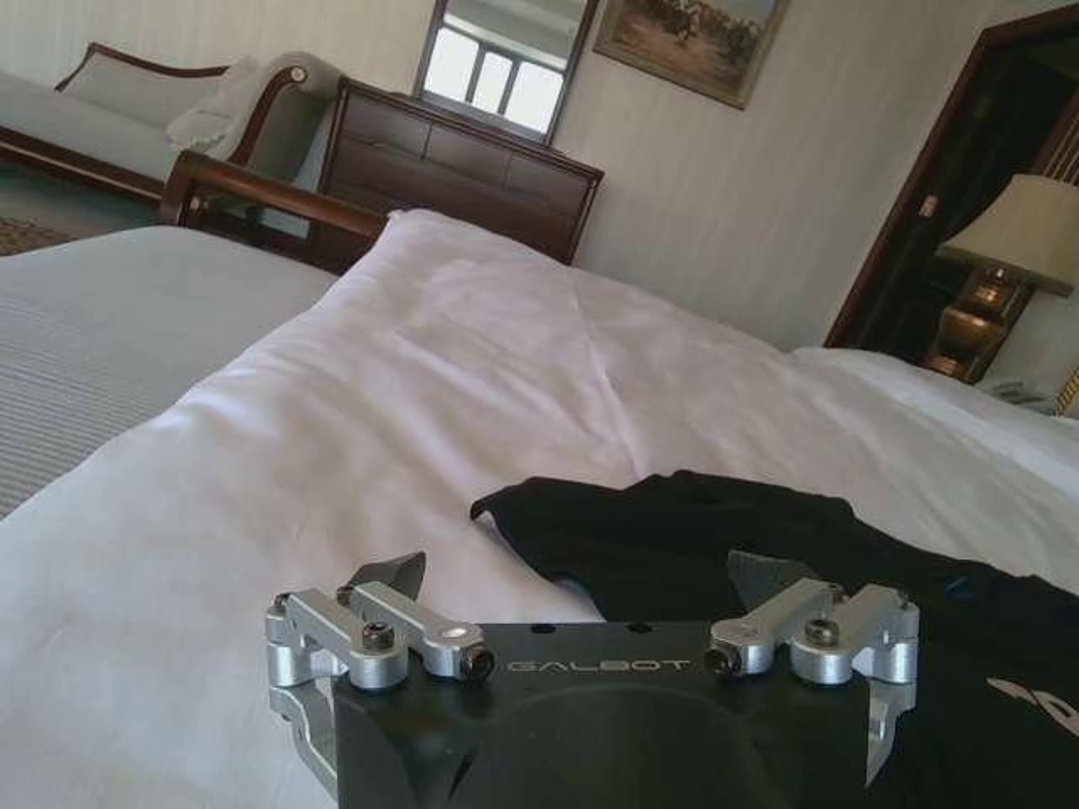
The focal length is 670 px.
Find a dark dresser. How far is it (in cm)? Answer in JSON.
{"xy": [398, 152], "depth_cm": 277.1}
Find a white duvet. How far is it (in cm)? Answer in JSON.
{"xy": [466, 366], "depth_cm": 57.2}
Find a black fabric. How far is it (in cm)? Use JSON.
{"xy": [646, 546], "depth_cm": 35.3}
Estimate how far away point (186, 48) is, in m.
2.988
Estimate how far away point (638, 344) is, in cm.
90.1
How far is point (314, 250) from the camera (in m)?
2.845
